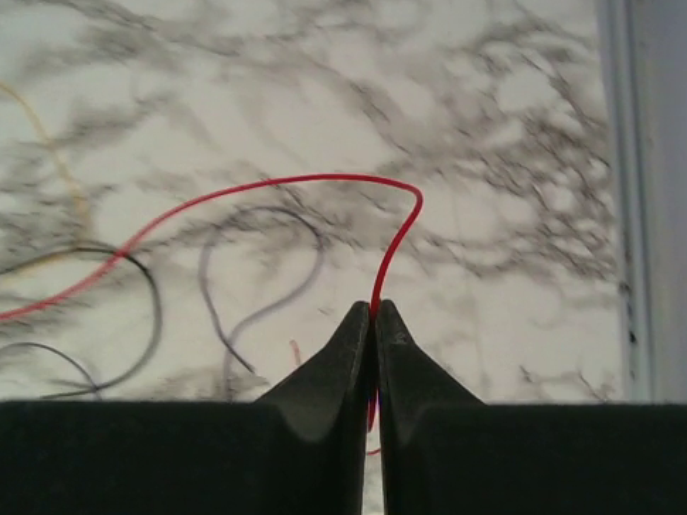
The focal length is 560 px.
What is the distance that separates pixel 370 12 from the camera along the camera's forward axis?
0.447 meters

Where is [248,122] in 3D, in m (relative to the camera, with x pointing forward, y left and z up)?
(0.430, 0.072, 0.104)

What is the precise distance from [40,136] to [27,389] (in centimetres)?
17.9

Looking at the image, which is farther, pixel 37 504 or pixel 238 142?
pixel 238 142

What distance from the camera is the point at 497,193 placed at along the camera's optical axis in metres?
0.457

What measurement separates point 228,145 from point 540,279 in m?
0.276

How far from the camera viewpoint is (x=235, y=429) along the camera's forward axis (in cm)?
3.3

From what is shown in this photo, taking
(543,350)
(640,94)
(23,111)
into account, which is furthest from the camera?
(640,94)

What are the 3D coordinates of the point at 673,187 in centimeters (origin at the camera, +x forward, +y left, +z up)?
(50.3, -31.3, 6.6)

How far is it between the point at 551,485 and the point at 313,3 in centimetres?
46.5

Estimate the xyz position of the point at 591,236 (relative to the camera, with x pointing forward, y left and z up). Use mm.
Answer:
(469, -215, 18)

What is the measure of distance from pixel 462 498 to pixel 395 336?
8.3 centimetres

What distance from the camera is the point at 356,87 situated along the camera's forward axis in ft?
1.455

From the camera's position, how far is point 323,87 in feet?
1.442

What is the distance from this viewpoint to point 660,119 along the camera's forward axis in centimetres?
51.4

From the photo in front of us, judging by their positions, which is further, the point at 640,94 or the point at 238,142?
the point at 640,94

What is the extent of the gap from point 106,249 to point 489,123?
0.315m

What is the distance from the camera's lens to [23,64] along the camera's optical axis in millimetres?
408

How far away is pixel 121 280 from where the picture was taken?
41.3 centimetres

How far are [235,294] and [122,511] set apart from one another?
40.0 centimetres

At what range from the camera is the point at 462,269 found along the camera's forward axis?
0.451 m

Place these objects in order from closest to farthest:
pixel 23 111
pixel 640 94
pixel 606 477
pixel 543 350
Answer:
pixel 606 477
pixel 23 111
pixel 543 350
pixel 640 94
